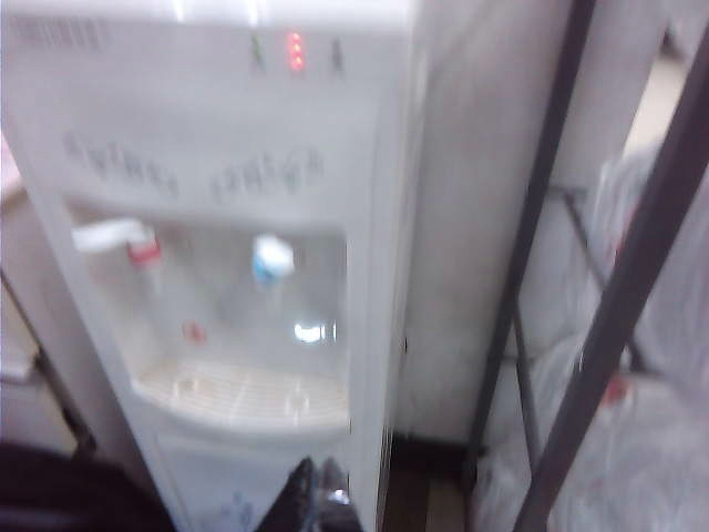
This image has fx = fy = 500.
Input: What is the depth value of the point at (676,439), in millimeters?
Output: The point at (676,439) sits about 445 millimeters away.
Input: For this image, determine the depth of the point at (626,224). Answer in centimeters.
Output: 43 centimeters or so.
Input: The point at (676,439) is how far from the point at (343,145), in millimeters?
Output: Best guess: 389 millimeters.
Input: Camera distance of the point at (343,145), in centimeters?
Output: 32 centimeters from the camera.
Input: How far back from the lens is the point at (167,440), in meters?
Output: I'd say 0.58 meters.
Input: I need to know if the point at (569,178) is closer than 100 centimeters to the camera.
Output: Yes
